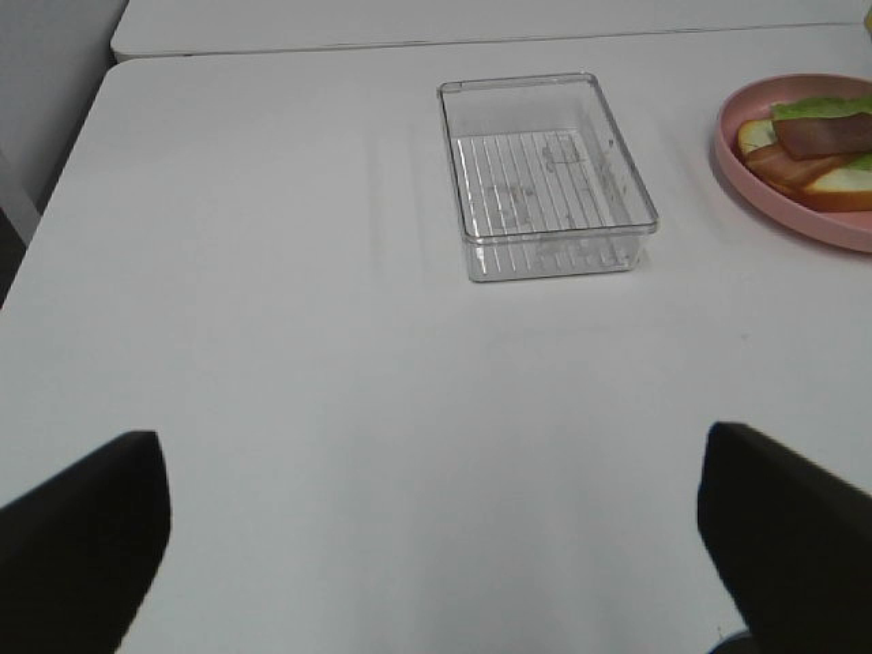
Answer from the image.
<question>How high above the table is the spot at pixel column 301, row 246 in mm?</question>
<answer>Roughly 0 mm.</answer>
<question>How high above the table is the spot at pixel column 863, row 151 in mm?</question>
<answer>Roughly 36 mm.</answer>
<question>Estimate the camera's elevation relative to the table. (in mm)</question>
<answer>Roughly 353 mm.</answer>
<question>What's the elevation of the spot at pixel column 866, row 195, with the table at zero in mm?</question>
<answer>Roughly 20 mm.</answer>
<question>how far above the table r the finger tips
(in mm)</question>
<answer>Roughly 241 mm.</answer>
